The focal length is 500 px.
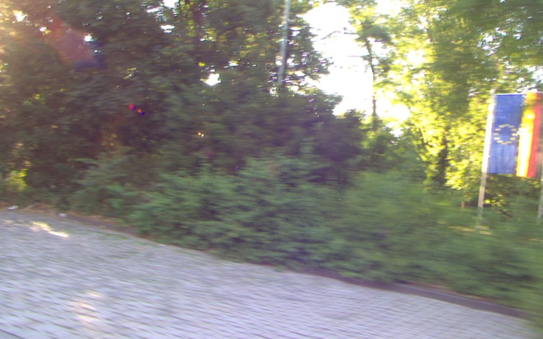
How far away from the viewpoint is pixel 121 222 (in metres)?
12.5

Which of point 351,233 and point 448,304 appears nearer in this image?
point 448,304

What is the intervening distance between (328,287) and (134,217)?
5.59 m

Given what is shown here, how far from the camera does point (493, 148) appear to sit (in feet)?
85.5

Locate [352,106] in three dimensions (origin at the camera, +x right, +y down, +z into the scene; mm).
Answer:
(2004, -1471, 12259)

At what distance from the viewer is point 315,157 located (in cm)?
1019

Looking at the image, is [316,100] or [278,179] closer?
[278,179]

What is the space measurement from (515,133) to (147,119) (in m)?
19.5

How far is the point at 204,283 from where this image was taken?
7326 millimetres

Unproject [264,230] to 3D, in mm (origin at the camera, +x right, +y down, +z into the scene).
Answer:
(-118, 1150, 9662)

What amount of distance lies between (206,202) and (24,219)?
221 inches

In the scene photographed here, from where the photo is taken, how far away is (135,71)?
43.2ft

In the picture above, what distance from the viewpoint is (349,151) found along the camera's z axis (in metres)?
10.5

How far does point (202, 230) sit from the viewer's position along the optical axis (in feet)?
33.9

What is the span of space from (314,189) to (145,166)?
22.1 ft

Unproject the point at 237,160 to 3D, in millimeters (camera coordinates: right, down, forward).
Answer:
(-737, -178, 10929)

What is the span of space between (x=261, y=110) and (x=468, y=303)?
584cm

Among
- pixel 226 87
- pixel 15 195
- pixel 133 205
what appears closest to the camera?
pixel 226 87

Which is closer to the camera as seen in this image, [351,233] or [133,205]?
[351,233]

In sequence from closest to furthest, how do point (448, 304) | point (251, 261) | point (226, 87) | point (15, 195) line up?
point (448, 304), point (251, 261), point (226, 87), point (15, 195)

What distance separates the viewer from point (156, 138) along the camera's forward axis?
17057mm

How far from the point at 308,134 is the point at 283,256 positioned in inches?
140

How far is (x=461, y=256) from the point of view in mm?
7799
